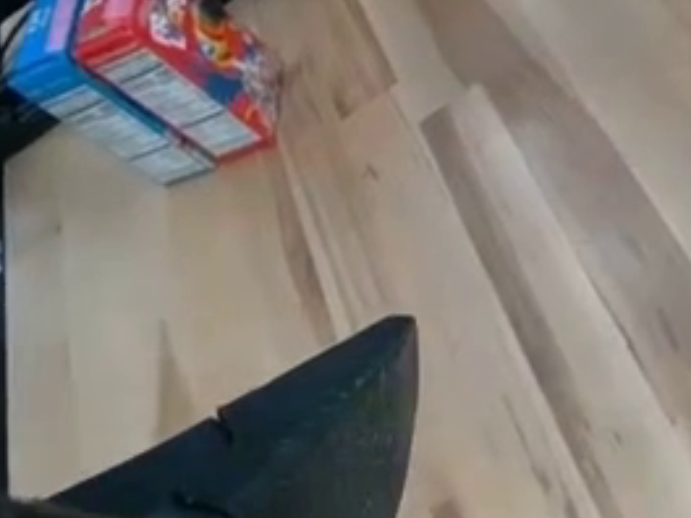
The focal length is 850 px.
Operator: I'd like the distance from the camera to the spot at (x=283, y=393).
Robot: 0.082 m
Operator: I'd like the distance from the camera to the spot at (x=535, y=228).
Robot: 0.417 m
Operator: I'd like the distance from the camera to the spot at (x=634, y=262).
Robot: 0.377 m
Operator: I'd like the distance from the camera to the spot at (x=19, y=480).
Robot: 0.559 m
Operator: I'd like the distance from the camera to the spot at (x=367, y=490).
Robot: 0.090 m
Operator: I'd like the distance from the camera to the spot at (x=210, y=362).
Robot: 0.511 m
